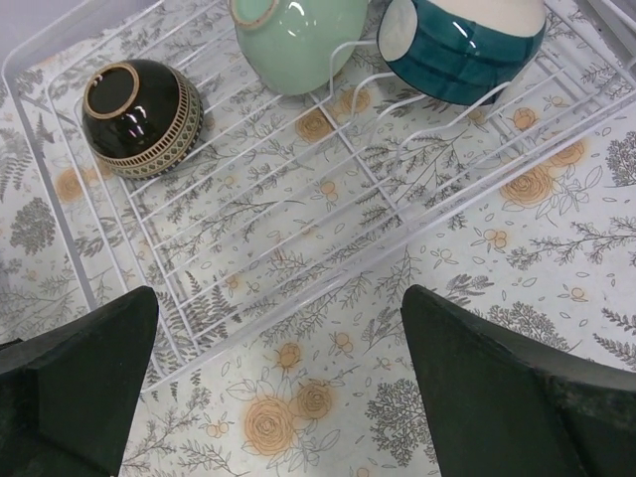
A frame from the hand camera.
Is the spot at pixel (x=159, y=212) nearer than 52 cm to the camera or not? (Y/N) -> Y.
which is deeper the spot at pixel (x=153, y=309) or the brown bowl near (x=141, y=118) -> The brown bowl near (x=141, y=118).
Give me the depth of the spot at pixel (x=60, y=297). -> 39.6 cm.
